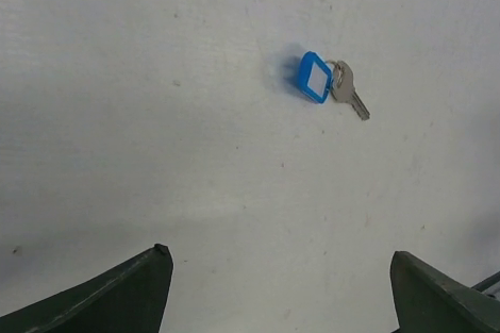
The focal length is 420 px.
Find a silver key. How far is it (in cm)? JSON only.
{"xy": [343, 90], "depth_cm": 27.5}
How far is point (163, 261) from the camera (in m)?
0.144
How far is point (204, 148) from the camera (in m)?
0.215
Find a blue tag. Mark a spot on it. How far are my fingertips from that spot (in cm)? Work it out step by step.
Where the fingertips would meet: pixel (278, 258), depth: about 14.9 cm
Blue tag: pixel (314, 78), depth: about 24.2 cm
Forward = object depth - fingertip depth = 24.2 - 14.9 = 9.3 cm
Right of the fingertips: about 1.8 cm
Down from the fingertips: about -9.3 cm
Distance = sqrt(forward^2 + right^2 + down^2) = sqrt(9.3^2 + 1.8^2 + (-9.3)^2) = 13.3 cm
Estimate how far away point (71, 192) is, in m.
0.174
